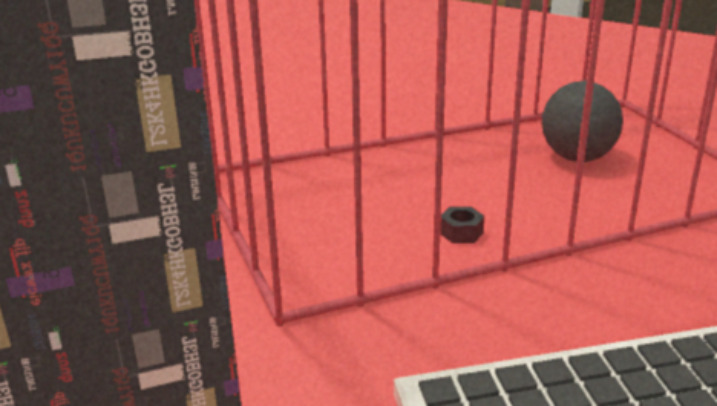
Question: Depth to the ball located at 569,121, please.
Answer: ~0.593m

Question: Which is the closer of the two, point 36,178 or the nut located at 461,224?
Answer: point 36,178

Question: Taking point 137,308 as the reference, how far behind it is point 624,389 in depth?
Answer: ~0.131m

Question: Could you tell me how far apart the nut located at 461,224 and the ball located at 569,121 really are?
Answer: ~0.137m

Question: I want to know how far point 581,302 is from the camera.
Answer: ~0.464m

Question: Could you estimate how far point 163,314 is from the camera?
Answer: ~0.246m

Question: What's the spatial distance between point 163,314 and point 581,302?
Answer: ~0.287m

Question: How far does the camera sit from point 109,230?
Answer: ~0.229m

